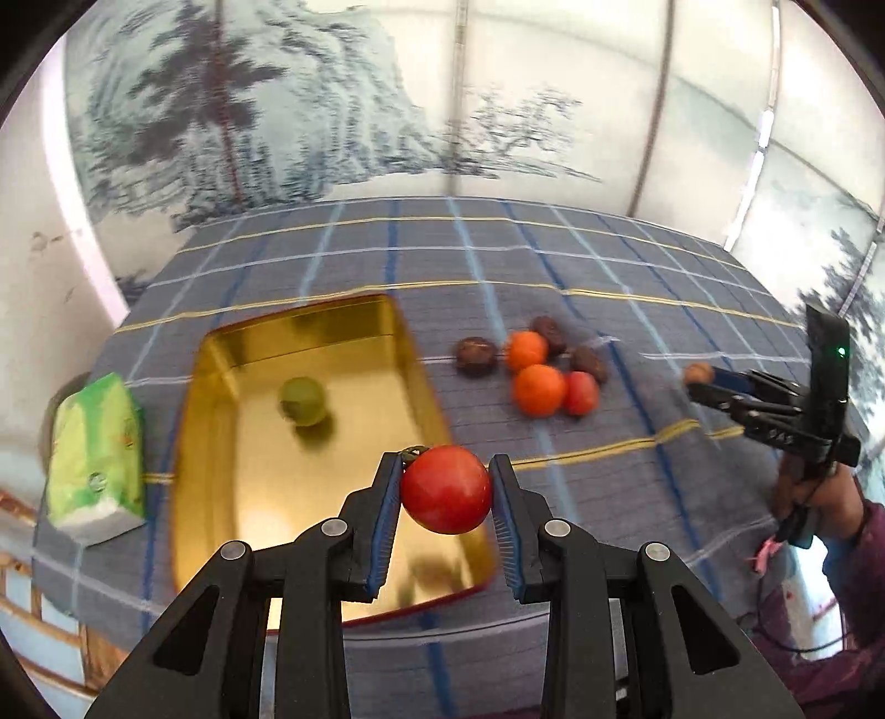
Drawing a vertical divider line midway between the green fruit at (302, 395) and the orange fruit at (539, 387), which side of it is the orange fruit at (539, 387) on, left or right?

right

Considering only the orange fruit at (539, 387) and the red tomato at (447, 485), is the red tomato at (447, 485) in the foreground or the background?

the foreground

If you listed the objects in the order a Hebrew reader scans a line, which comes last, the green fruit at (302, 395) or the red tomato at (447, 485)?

the green fruit

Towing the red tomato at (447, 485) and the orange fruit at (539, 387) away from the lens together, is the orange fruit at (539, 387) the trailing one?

no

